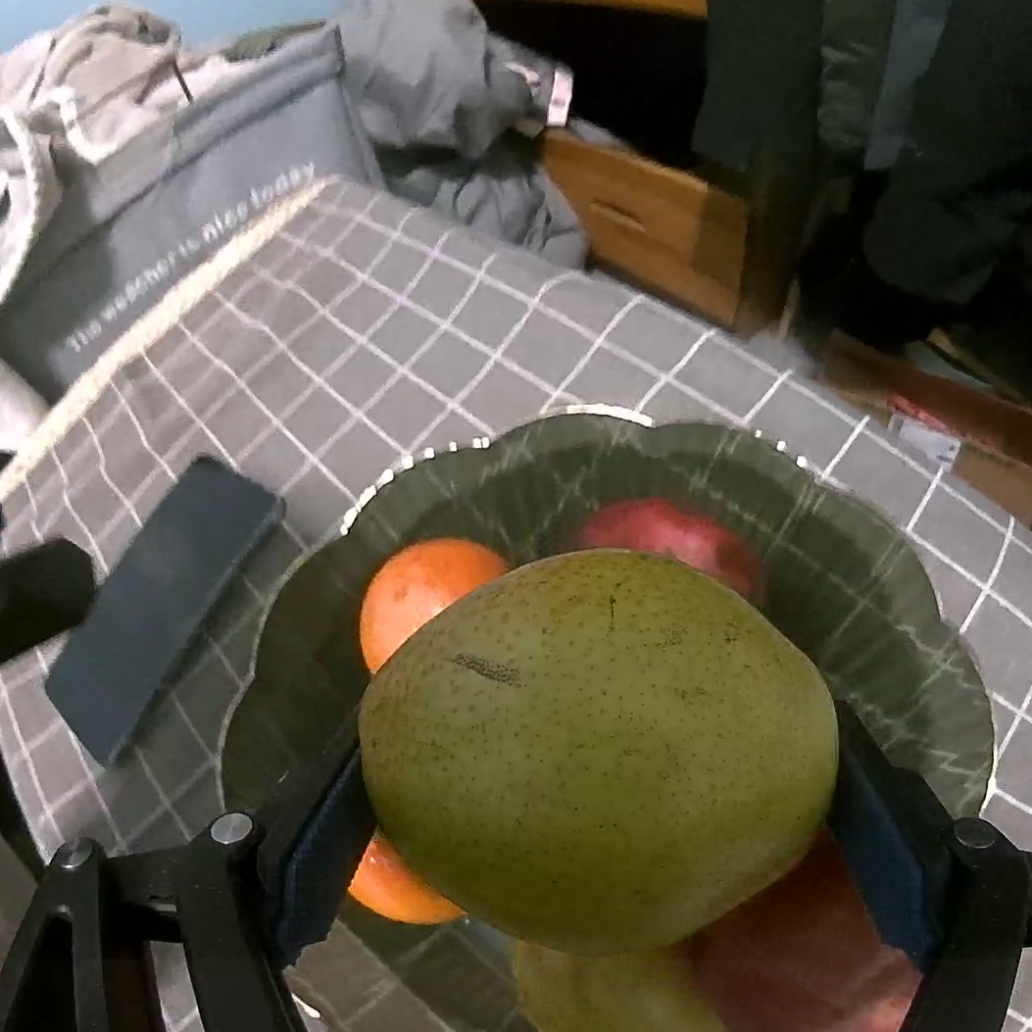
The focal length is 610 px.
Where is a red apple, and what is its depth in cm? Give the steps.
Position in the image: (631, 523)
Opposite edges: (593, 514), (763, 569)
Size in the image = √((763 − 593)² + (569 − 514)²) = 179 px
Physical size ≈ 5.5 cm
Distance = focal length × physical size / size in the image = 610 × 5.5 / 179 = 18.7 cm
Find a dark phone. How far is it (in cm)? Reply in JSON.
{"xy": [213, 519], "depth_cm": 25.3}
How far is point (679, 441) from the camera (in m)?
0.240
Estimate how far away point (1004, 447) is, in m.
0.535
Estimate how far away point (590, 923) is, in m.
0.075
